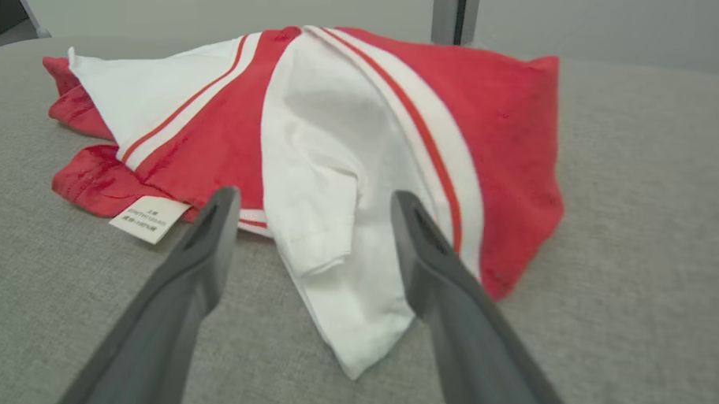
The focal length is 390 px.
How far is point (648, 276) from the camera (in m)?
0.146
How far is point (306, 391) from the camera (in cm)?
13.1
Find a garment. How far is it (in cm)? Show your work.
Pixel: (322, 116)
Edge pixels: (302, 29), (312, 317)
Size in pixels = √((312 − 302)² + (317 − 29)²) = 288 px
True size ≈ 12.6 cm
Distance from the camera = focal length × true size ÷ size in pixels = 390 × 12.6 ÷ 288 = 17.1 cm
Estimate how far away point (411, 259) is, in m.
0.085
